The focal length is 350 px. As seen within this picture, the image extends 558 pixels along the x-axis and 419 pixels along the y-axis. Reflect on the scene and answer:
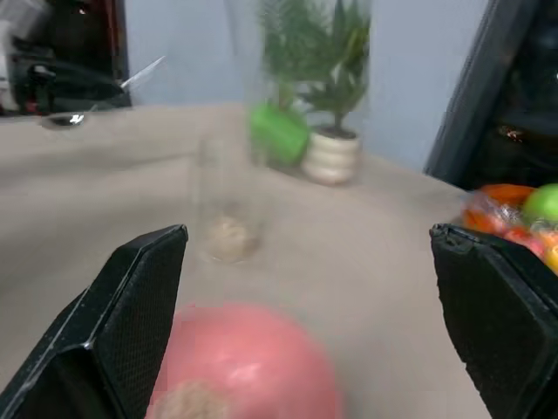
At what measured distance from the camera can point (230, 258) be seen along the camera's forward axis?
0.362m

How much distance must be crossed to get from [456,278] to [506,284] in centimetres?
1.9

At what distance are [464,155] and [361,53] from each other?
47.5 cm

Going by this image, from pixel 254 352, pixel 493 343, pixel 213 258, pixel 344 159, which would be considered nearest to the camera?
pixel 493 343

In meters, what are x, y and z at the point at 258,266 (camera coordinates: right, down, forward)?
(-0.017, 0.060, 0.358)

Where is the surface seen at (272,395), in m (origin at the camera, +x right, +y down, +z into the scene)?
(-0.002, 0.126, 0.229)

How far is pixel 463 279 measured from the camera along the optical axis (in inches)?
3.19

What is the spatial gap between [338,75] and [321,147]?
0.352 feet

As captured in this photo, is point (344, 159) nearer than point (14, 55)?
No

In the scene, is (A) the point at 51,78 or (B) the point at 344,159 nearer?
(A) the point at 51,78

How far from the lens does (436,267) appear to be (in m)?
0.097

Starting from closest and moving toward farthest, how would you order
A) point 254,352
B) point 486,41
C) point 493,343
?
point 493,343
point 254,352
point 486,41

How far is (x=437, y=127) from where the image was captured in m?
0.770

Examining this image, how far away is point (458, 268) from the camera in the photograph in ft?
0.274

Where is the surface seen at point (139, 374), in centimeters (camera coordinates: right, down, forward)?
(-2.7, 3.3, 6.7)

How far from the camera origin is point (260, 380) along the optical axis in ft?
0.778

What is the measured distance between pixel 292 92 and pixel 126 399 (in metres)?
0.470

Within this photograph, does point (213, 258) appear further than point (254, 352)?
Yes

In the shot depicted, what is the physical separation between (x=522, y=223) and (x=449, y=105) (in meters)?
0.473

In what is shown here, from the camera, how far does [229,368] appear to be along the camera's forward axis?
242mm

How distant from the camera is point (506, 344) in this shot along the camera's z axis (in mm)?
66

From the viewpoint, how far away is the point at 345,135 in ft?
1.686

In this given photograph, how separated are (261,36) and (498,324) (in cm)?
48.6
